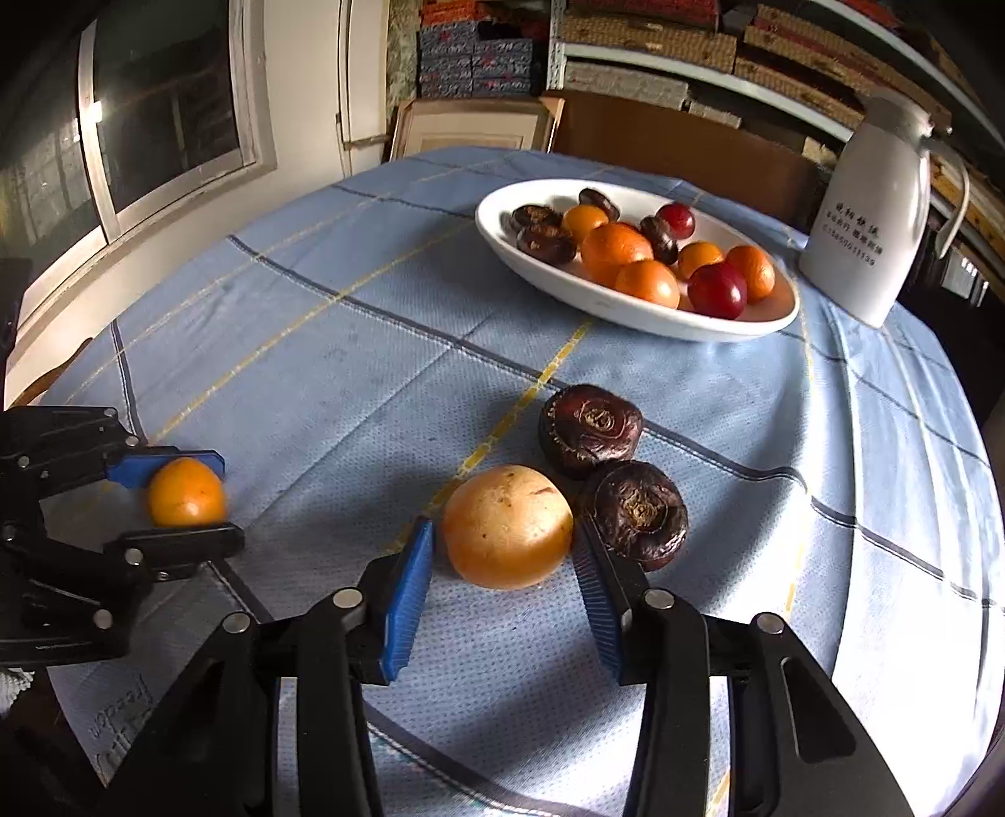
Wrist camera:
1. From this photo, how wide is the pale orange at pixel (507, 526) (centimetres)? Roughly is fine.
4 cm
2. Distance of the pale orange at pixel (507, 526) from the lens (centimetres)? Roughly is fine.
11 cm
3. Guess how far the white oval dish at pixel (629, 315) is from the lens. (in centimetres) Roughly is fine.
19 cm
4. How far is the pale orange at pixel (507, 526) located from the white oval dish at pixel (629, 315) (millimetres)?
133 mm
